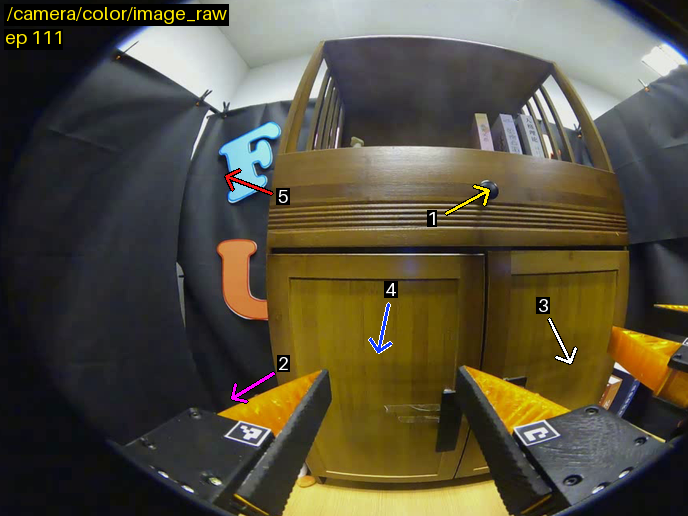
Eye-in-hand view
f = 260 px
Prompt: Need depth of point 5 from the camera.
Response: The depth is 0.828 meters.

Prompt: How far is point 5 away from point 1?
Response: Roughly 0.872 meters in a straight line.

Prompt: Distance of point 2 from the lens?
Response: Around 0.792 meters.

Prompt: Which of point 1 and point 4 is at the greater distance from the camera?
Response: Point 4 is the farther one.

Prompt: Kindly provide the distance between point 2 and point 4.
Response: Roughly 0.856 meters in a straight line.

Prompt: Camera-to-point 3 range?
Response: The camera is 0.233 meters from point 3.

